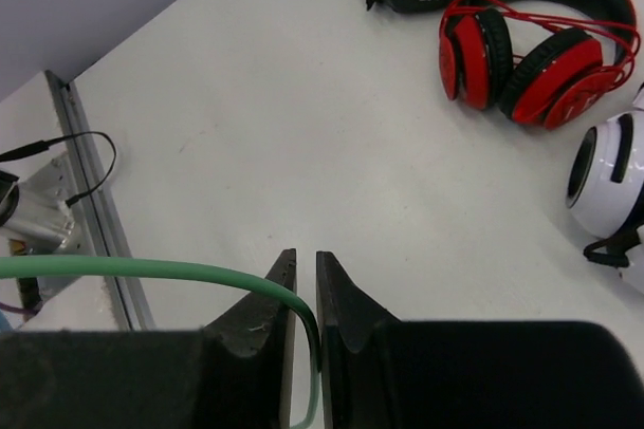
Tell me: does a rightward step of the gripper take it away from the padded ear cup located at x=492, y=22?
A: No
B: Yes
A
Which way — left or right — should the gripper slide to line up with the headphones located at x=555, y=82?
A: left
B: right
B
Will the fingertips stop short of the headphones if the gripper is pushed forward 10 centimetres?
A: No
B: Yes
B
